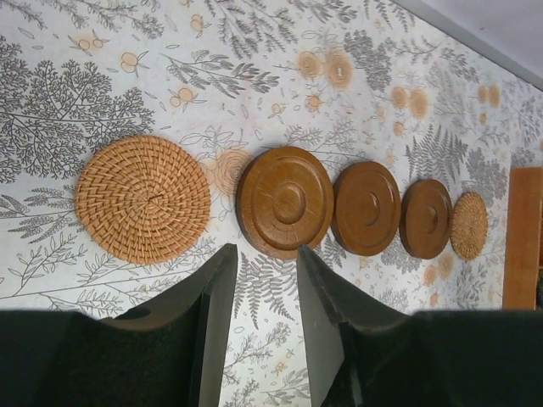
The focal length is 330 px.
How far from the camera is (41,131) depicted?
219 mm

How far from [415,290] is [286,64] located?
1.106 feet

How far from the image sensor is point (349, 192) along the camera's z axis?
0.361 m

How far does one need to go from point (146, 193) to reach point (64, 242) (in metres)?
0.064

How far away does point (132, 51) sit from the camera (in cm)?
24.8

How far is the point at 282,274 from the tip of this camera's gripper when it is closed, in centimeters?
18.7

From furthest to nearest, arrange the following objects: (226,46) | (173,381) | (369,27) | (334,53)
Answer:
1. (369,27)
2. (334,53)
3. (226,46)
4. (173,381)

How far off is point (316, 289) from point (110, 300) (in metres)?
0.209

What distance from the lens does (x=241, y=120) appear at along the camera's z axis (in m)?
0.299

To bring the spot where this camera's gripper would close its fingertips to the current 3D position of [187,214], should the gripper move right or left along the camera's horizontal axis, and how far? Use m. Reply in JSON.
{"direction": "left", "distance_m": 0.066}

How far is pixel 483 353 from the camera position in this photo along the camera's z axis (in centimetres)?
3.2

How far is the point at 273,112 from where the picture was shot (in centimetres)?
31.7

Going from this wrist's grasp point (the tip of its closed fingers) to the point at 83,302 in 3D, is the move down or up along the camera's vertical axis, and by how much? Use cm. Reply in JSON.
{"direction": "down", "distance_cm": 5.0}

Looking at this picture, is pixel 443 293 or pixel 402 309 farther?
pixel 443 293

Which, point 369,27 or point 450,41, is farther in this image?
point 450,41

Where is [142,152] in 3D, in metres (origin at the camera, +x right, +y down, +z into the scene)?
(-0.099, -0.042, 0.250)

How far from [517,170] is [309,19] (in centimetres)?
48.3

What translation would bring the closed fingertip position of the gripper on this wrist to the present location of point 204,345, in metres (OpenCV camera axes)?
(-0.014, 0.016, -0.066)

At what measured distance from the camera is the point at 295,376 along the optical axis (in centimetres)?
34.3

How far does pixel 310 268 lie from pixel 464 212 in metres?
0.479

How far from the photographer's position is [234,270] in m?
0.146

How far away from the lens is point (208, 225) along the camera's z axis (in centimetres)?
28.6

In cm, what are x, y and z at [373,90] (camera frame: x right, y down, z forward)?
(11.9, -14.1, 39.2)

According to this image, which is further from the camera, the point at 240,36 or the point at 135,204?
the point at 240,36

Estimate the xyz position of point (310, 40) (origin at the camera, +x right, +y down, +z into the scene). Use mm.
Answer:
(37, -173, 338)

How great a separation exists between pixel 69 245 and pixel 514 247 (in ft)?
2.205

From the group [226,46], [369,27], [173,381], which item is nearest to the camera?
[173,381]
